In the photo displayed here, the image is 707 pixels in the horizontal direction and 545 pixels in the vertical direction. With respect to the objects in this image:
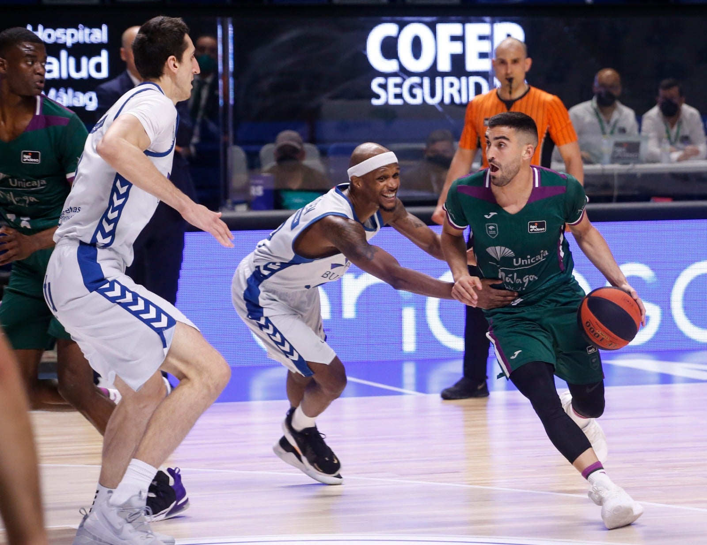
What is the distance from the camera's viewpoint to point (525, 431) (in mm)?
11109

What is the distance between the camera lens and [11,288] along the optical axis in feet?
28.7

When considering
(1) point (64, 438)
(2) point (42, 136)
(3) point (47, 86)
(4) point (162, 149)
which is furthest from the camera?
(3) point (47, 86)

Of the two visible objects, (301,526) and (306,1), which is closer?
(301,526)

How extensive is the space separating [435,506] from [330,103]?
34.9 ft

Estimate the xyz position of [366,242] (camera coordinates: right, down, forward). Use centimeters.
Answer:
(6, -12, 841)

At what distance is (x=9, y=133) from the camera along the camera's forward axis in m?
8.74

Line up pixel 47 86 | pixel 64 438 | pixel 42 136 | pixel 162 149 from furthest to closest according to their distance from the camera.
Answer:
pixel 47 86, pixel 64 438, pixel 42 136, pixel 162 149

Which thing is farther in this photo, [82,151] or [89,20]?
[89,20]

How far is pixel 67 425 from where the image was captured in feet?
39.3

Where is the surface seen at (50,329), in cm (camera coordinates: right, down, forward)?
(-129, 24, 862)

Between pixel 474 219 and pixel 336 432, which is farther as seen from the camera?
pixel 336 432

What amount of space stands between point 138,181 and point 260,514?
79.3 inches

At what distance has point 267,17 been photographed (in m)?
18.4

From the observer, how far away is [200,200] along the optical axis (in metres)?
17.2

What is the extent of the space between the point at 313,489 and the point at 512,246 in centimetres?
142

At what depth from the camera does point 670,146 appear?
18094 millimetres

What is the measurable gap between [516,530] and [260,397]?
603 centimetres

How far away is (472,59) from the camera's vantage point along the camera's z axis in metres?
18.5

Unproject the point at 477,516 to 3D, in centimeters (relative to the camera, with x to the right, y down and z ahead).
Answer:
(48, 95, 787)

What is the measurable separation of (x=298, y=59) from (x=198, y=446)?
8.40 metres

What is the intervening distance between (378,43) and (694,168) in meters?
3.17

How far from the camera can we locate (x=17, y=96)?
8.80 metres
